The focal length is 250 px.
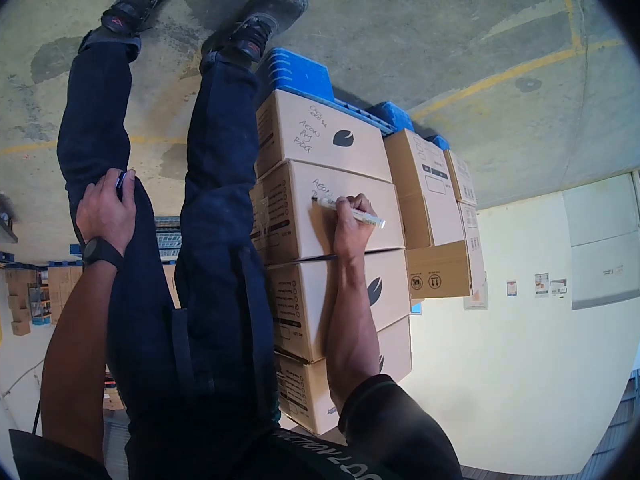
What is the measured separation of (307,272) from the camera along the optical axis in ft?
1.382

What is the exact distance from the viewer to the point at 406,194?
0.703 meters

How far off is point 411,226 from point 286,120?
0.459m

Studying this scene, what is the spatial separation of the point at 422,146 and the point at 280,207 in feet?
1.900

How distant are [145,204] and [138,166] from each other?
90.6 centimetres

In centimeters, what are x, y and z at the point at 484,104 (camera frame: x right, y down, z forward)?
(70.7, -56.5, 74.9)

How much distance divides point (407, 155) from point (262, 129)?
0.443m

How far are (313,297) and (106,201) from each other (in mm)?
363

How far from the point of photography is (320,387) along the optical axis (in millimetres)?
410

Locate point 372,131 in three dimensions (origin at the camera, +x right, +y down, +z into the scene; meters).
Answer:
(0.156, -0.312, 0.656)

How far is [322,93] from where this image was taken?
53.4 centimetres

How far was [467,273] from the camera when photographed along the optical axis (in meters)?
0.883

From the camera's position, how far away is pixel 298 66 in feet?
1.630

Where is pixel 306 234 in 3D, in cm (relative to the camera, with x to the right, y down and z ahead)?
(-2.4, -1.0, 43.3)

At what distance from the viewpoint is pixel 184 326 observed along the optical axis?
29.6 centimetres

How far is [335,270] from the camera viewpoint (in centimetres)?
45.1

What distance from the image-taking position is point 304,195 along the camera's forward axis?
441mm

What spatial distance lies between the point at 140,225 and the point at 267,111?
0.351 meters
